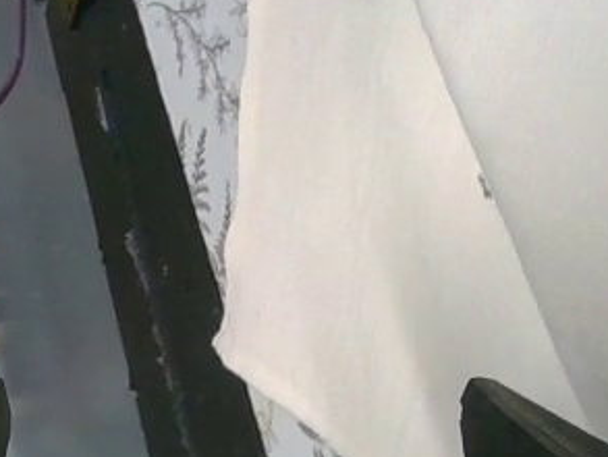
- Estimate the camera's range to pixel (360,36).
- 9.7 in
- Determine the distance from pixel (127,279) to pixel (17,262).
- 10.8 in
- How far from the camera would you say pixel (428,202) is?
- 8.9 in
- What's the z-distance of pixel (127,279) from the camera?
- 17.1 in
- What's the camera's distance to pixel (345,397)?
- 10.4 in
